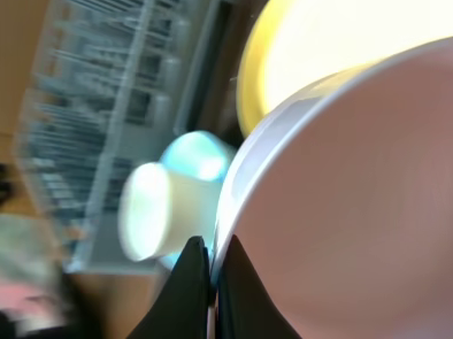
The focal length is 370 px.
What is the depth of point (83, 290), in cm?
59.7
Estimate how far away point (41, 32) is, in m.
0.922
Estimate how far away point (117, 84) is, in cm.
60.1
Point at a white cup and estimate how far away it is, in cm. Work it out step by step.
Location: (169, 200)
Edge pixels: (161, 255), (174, 171)
Size in pixels = sqrt((174 - 161)**2 + (255 - 171)**2) = 85 px
True size ~ 6.4 cm
Distance = focal length * true size / size in pixels = 370 * 6.4 / 85 = 27.9 cm
